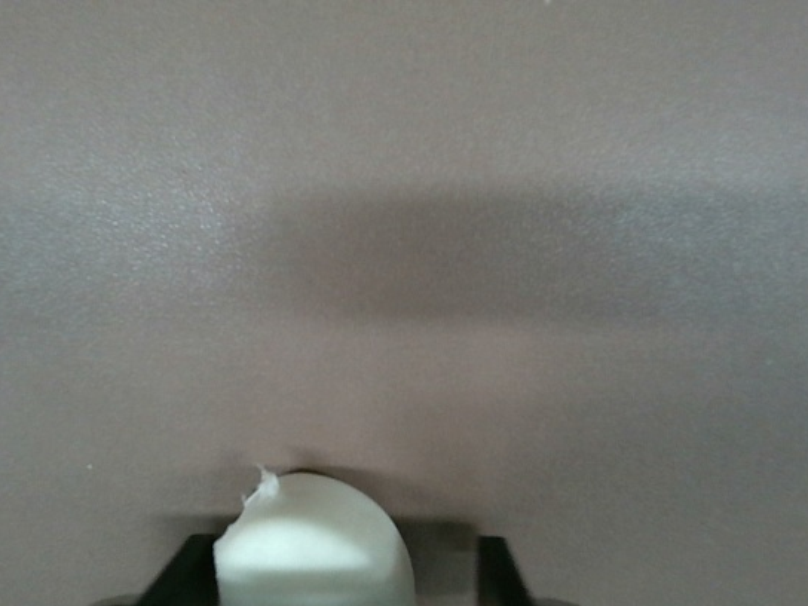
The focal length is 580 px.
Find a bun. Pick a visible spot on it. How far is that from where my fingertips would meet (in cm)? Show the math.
Where the fingertips would meet: pixel (345, 580), depth ≈ 16.4 cm
Bun: pixel (320, 596), depth ≈ 12.4 cm
Forward = object depth - fingertip depth = 12.4 - 16.4 = -4.0 cm
Right of the fingertips ≈ -0.3 cm
Down from the fingertips ≈ -1.2 cm
Distance = sqrt(forward^2 + right^2 + down^2) = sqrt((-4.0)^2 + (-0.3)^2 + (-1.2)^2) = 4.2 cm
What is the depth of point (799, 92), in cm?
12.6
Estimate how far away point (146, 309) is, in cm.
13.6
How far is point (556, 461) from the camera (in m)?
0.144
